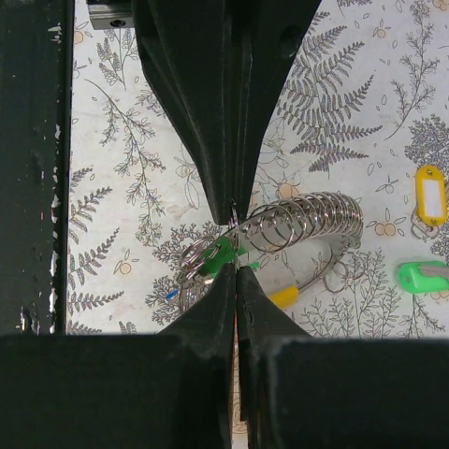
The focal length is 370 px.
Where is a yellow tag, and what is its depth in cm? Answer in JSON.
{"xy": [432, 203], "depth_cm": 27.3}
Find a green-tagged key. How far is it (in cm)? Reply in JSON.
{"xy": [415, 282], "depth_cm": 25.5}
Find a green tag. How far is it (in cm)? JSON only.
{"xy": [226, 254], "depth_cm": 15.8}
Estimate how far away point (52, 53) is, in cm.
25.9
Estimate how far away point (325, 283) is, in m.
0.259
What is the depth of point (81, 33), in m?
0.265
